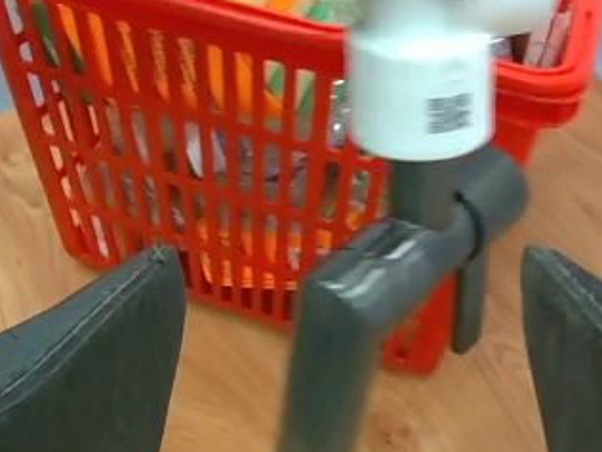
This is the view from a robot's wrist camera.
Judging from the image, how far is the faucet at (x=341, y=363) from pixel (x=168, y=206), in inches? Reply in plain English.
Looks like 11.1 inches.

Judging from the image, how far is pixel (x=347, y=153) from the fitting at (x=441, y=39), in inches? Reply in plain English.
Looks like 8.0 inches.

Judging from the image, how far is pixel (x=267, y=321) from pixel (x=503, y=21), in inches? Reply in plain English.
Looks like 13.8 inches.

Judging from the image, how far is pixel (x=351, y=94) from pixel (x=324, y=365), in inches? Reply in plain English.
Looks like 2.7 inches.

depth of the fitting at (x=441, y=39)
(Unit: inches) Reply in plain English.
Maybe 7.3 inches.

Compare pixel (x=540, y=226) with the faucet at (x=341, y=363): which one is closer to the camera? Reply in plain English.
The faucet at (x=341, y=363) is the nearer one.

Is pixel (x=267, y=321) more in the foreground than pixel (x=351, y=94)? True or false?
false

